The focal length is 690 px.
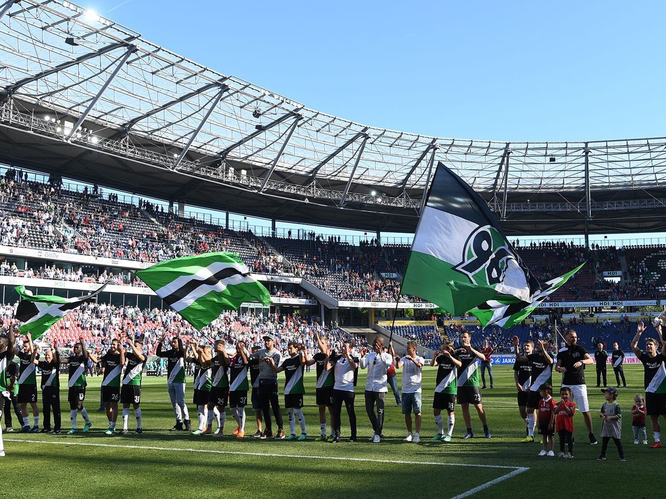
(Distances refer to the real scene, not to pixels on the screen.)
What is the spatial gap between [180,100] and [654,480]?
131 feet

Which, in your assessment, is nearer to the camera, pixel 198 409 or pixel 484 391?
pixel 198 409

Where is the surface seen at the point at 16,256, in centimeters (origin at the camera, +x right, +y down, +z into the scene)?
(-2010, 44, 4539)

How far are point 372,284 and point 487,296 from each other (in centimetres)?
5621

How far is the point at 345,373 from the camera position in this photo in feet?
42.3

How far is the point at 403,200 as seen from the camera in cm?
6215

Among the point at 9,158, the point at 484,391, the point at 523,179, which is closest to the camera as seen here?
the point at 484,391

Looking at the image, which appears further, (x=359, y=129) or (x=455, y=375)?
(x=359, y=129)

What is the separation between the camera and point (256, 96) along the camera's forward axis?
45.5m

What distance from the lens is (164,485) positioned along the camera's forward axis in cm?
899

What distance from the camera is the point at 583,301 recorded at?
218 feet

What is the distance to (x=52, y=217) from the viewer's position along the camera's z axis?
49394 millimetres

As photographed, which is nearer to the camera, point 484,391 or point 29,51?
point 484,391

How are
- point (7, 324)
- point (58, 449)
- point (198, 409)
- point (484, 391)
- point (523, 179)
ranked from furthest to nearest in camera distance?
point (523, 179) > point (7, 324) > point (484, 391) > point (198, 409) > point (58, 449)

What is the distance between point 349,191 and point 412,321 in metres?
14.9

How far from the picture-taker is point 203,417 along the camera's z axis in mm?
14287

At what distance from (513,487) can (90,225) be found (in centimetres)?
4818

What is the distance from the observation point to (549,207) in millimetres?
64019

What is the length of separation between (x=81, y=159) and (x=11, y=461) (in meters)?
43.6

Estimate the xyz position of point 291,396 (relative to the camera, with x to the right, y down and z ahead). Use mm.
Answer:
(-781, 2806, 13260)

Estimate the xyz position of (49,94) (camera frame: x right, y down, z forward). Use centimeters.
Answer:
(-1672, -917, 4201)

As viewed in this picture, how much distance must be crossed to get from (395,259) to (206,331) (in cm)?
2886

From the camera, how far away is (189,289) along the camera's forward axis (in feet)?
48.7
